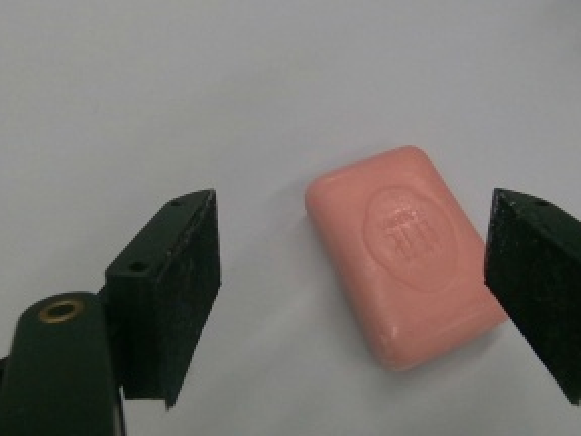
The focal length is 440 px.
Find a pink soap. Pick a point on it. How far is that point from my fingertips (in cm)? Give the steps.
Where the fingertips would meet: at (344, 223), depth ≈ 11.4 cm
Pink soap: at (404, 255), depth ≈ 15.6 cm
Ahead = object depth − fingertip depth = 15.6 − 11.4 = 4.2 cm
Right of the fingertips ≈ 2.5 cm
Down from the fingertips ≈ 1.4 cm
Straight-line distance = √(ahead² + right² + down²) = √(4.2² + 2.5² + 1.4²) = 5.1 cm
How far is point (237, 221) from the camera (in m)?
0.191
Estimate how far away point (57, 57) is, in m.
0.235
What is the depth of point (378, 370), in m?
0.163
